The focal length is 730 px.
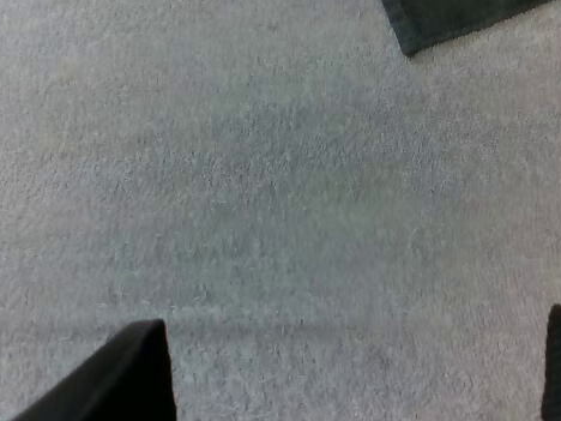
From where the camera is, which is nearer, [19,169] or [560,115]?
[560,115]

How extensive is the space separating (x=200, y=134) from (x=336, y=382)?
190mm

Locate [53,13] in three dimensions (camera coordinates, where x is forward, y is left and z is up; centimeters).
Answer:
(58.2, 17.7, 15.4)

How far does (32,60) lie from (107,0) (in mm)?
72

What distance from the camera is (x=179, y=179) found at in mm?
453

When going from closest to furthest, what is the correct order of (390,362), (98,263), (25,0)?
(390,362) < (98,263) < (25,0)

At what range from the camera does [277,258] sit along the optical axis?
399 millimetres

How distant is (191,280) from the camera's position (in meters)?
0.411

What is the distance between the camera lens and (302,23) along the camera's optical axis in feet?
1.596

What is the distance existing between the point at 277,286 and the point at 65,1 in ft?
1.080

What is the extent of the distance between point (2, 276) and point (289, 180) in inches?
7.40

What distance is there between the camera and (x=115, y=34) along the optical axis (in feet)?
1.790

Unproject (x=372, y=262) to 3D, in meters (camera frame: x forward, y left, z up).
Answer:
(0.378, -0.048, -0.027)

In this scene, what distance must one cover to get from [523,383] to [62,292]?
264 mm

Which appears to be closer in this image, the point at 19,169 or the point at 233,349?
the point at 233,349

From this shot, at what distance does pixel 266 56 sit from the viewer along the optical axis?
482 millimetres

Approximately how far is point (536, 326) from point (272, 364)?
12.9 centimetres

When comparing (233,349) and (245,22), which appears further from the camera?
(245,22)

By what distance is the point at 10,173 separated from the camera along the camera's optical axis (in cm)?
50.6

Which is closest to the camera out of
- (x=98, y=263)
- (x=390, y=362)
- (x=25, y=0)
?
(x=390, y=362)

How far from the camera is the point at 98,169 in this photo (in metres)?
0.480

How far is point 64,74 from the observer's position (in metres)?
0.541

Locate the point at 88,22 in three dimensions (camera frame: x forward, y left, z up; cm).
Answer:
(56.4, 14.6, 14.3)
